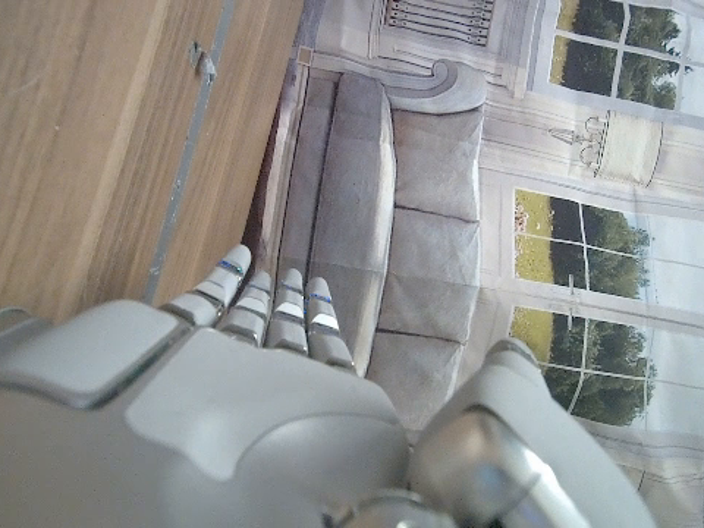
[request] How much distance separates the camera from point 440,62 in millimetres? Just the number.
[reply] 575
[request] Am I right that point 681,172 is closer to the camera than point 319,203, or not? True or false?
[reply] False.
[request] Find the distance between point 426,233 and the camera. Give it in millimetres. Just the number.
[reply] 519
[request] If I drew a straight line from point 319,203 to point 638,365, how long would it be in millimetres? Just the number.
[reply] 581
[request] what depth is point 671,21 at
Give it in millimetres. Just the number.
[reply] 612
